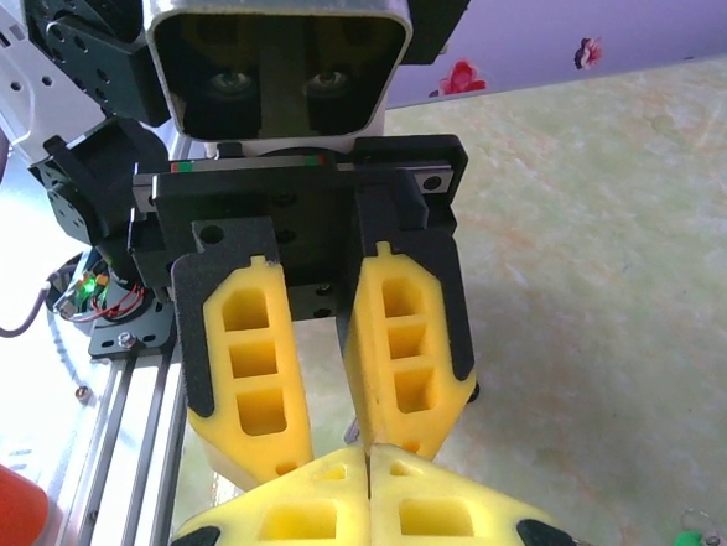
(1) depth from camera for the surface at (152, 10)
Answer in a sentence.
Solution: From the lens, the surface at (152, 10) is about 78 mm away.
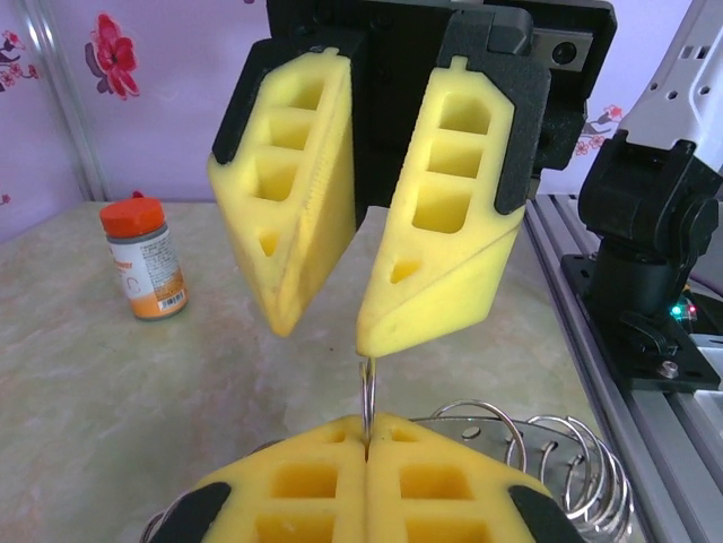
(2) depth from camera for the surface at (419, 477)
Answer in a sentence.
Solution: From the lens, the surface at (419, 477) is about 72 mm away.
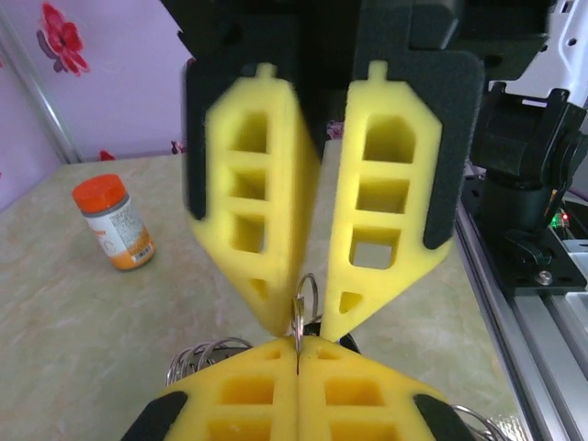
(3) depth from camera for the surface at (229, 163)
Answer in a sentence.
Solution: From the lens, the surface at (229, 163) is about 86 mm away.
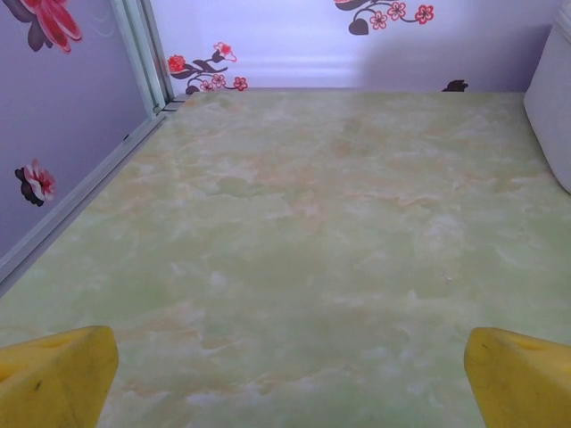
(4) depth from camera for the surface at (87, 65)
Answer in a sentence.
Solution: From the lens, the surface at (87, 65) is about 391 mm away.
